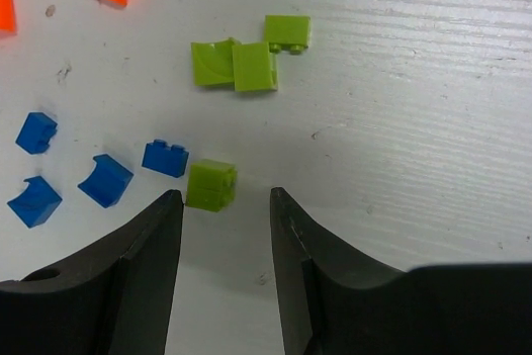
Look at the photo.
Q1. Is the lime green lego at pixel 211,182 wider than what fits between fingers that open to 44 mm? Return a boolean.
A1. False

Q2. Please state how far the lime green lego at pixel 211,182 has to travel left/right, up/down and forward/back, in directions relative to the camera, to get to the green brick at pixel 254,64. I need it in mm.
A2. Right by 15 mm, up by 41 mm, back by 8 mm.

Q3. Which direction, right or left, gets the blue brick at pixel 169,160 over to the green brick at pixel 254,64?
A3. Right.

